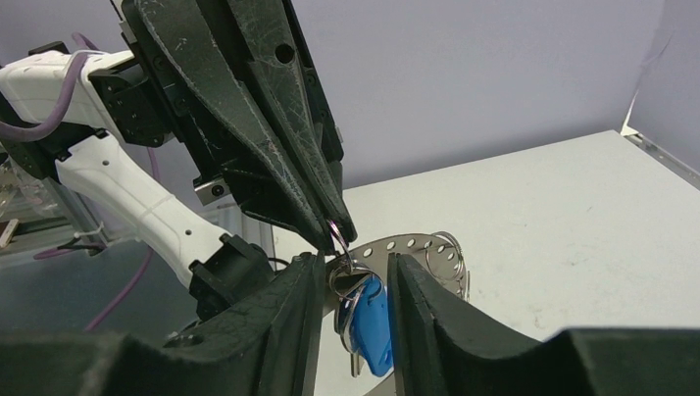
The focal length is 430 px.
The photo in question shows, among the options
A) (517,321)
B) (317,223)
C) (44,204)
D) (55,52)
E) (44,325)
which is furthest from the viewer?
(44,204)

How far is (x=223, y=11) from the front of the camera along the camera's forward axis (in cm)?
17.3

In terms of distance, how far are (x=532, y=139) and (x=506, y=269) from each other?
35.7 centimetres

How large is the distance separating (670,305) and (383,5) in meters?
0.56

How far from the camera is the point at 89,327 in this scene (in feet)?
1.97

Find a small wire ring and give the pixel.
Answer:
(335, 235)

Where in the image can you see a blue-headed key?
(372, 322)

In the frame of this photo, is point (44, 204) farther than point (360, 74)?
Yes

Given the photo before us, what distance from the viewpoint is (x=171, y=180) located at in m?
0.72

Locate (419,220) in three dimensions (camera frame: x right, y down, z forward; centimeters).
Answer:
(11.5, 3.7, 70.2)

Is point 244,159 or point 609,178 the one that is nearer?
point 244,159

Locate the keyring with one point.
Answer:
(404, 241)

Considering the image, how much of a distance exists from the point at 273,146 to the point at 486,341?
0.363ft

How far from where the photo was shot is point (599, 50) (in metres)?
0.75

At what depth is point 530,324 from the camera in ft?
1.72

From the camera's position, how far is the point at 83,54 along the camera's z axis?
0.38 meters

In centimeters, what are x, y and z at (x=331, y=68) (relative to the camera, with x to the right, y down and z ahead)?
(-2.7, -20.1, 66.7)

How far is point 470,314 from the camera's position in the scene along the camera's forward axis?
8.9cm

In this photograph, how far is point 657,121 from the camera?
0.79 m

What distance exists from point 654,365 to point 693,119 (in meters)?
0.91
